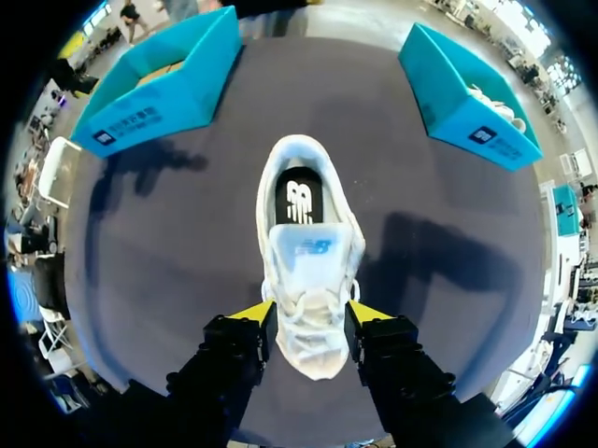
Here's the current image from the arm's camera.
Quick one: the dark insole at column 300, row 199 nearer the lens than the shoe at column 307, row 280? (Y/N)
N
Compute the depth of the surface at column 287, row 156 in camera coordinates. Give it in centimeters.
17.5
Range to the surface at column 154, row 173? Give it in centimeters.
26.2
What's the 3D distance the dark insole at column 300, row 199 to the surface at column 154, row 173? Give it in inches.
11.1
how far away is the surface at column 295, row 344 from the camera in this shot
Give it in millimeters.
175
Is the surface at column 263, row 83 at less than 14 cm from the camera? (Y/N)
N
